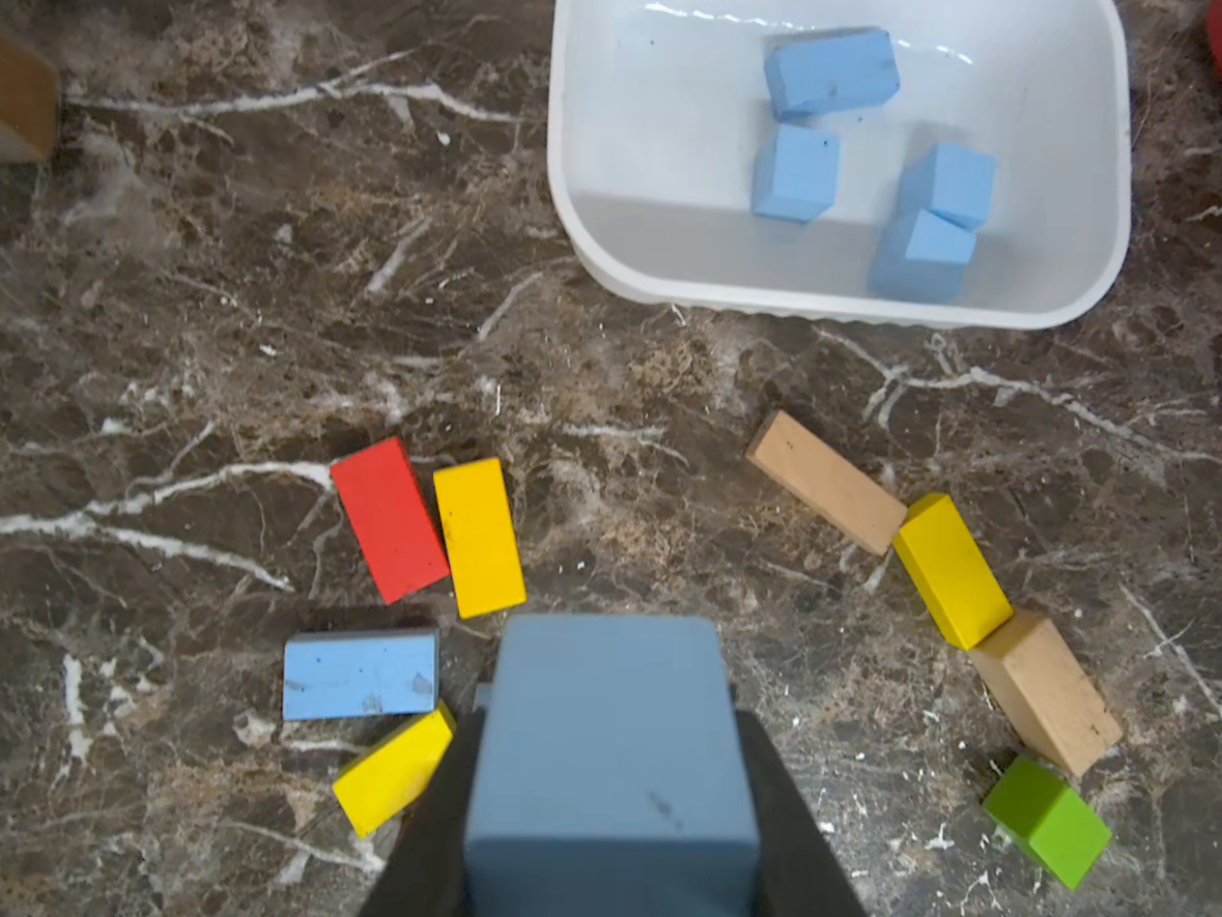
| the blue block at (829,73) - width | 3 centimeters |
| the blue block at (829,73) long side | 7 centimeters |
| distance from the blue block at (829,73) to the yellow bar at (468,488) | 25 centimeters |
